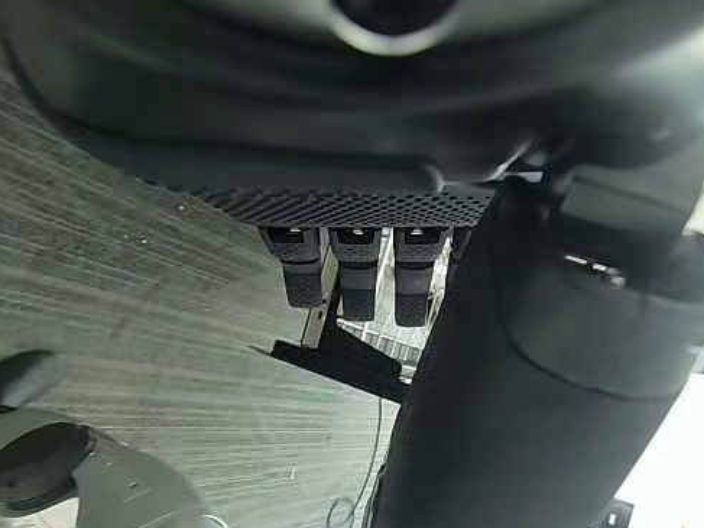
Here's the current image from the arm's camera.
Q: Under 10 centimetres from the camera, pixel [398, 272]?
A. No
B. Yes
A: A
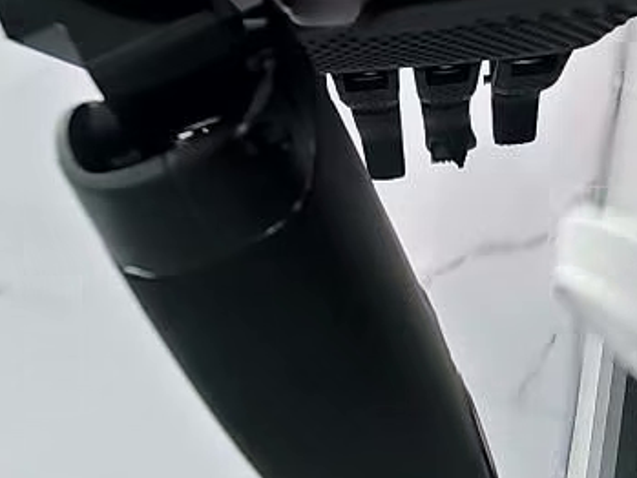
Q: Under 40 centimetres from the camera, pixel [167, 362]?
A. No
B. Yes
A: A
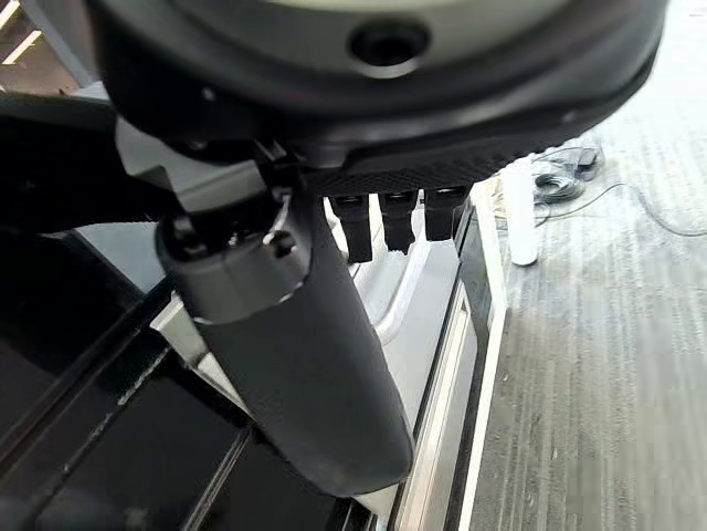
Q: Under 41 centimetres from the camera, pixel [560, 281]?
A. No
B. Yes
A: A
